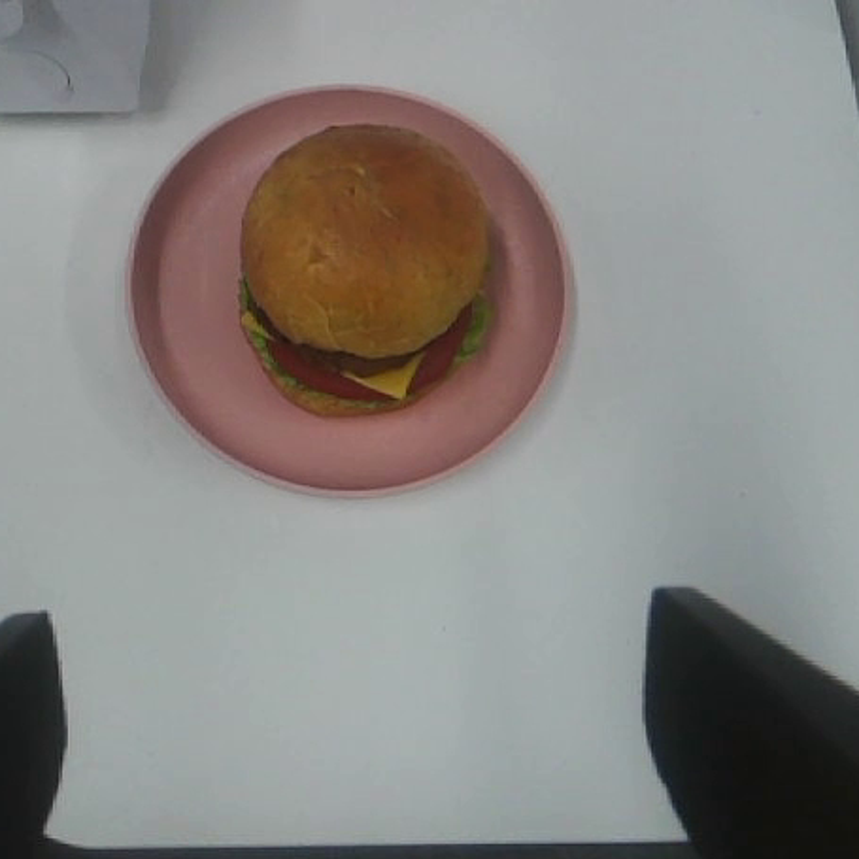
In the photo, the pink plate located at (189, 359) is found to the left of the gripper.
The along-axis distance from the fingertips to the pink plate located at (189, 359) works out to 331 mm.
